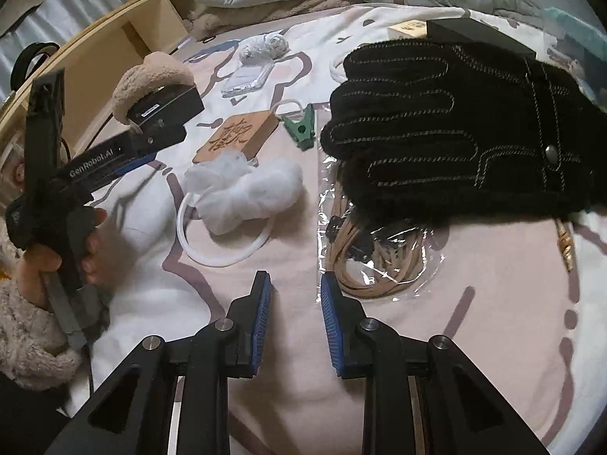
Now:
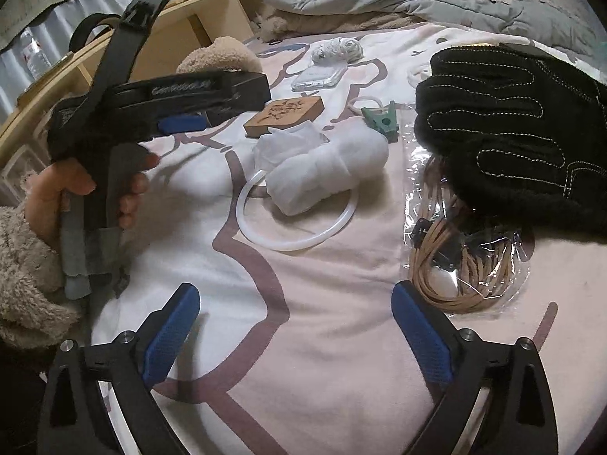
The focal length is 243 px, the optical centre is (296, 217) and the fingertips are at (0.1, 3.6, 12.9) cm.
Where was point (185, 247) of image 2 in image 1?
[144, 274]
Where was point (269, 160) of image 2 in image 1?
[197, 191]
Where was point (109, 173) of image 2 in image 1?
[69, 239]
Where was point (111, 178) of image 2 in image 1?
[73, 243]
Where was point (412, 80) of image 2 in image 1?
[333, 74]
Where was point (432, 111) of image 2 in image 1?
[337, 122]
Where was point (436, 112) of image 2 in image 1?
[339, 124]
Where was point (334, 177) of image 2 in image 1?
[247, 211]
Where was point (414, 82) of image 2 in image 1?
[335, 76]
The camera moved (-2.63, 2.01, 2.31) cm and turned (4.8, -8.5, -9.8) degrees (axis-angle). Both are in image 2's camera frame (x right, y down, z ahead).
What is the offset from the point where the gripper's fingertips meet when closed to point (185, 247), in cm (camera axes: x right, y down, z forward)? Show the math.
Same point in image 1: (144, 274)
Lens distortion: too large to triangulate
Depth ≈ 15.6 cm
Right of the camera ≈ -7.8 cm
Down from the camera ≈ 2.1 cm
From the fingertips = (right, down, depth) − fingertips = (-7.8, 2.1, 15.6) − (0.1, 3.6, 12.9) = (-7.9, -1.5, 2.7) cm
Between the fingers? no
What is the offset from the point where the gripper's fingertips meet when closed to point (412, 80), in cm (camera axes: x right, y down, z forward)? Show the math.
Same point in image 1: (333, 74)
Lens distortion: too large to triangulate
Depth ≈ 21.7 cm
Right of the camera ≈ 12.9 cm
Down from the camera ≈ -15.3 cm
From the fingertips = (right, down, depth) − fingertips = (12.9, -15.3, 21.7) − (0.1, 3.6, 12.9) = (12.8, -18.9, 8.8) cm
Between the fingers? no
